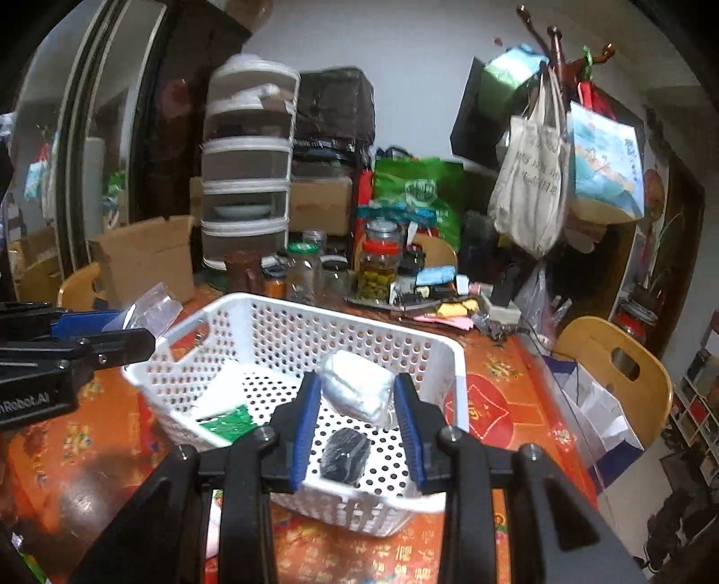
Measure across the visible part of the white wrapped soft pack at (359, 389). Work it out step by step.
Physical size ≈ 2.8 cm
Endpoints: (350, 416), (371, 361)
Size in pixels = √((371 − 350)² + (416 − 361)²) = 59 px
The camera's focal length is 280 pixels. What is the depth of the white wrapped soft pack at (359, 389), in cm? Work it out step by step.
Distance from the camera = focal length × physical size / size in pixels = 280 × 2.8 / 59 = 13.3 cm
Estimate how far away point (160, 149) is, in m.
0.781
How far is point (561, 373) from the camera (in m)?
0.519
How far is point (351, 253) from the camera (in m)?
1.092
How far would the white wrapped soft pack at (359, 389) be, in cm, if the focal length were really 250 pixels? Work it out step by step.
Distance from the camera = focal length × physical size / size in pixels = 250 × 2.8 / 59 = 11.9 cm
